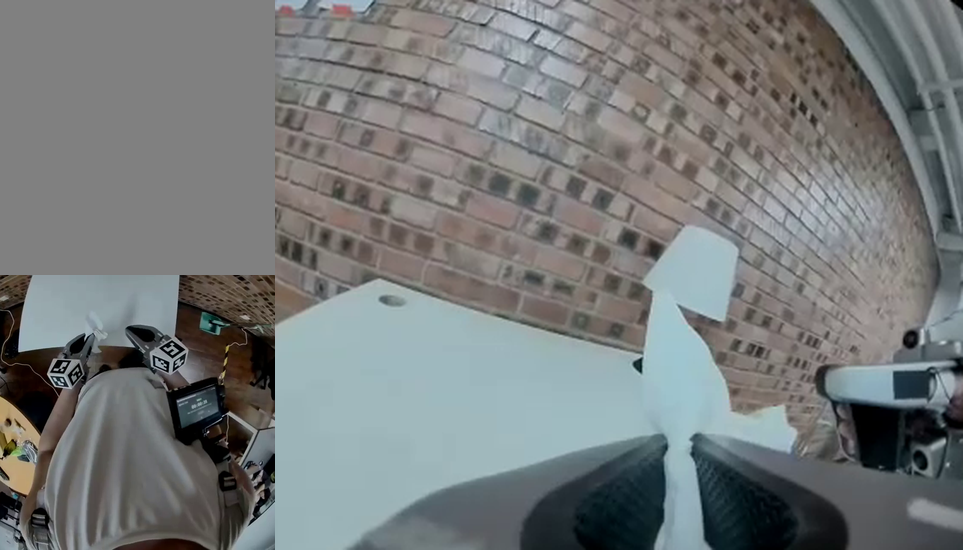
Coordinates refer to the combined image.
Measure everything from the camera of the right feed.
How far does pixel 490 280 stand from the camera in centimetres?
60.5

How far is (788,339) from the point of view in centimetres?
89.7

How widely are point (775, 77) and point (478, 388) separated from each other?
115.9 centimetres

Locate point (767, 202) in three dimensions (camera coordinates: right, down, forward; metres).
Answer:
(0.479, -0.253, 0.754)

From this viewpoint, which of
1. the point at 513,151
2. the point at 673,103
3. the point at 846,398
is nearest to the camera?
the point at 846,398

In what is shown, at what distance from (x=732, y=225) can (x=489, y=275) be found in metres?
0.68

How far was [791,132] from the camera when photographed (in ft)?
2.39

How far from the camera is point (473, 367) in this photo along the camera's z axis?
0.38m

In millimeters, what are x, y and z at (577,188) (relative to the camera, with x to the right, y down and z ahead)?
(-100, -206, 619)

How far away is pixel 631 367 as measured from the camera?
1.967 ft

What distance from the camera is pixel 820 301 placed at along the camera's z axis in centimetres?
91.7

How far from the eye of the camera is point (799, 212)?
2.611 feet

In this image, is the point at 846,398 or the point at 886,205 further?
the point at 886,205

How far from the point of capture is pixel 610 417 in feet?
1.24

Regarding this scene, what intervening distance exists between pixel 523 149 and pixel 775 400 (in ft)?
4.37

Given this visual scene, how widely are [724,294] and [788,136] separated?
66.5cm

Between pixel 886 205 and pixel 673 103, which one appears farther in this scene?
pixel 886 205
